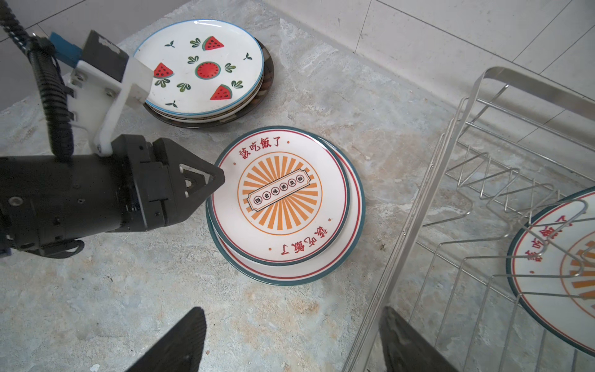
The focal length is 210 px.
From the wrist camera, does the dish rack at 443,283 show up left or right of the gripper? Right.
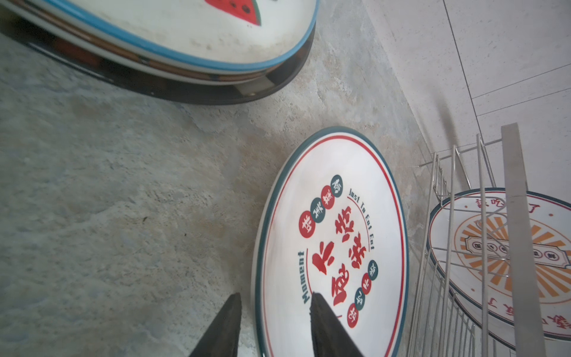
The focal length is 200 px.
From the wrist camera, does the plate at 332,247 show up left or right of the gripper? Right.
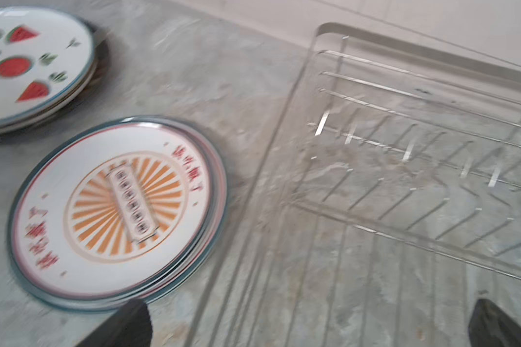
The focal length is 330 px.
From the wrist camera, does the dish rack at 433,195 show up left or right of the gripper? Right.
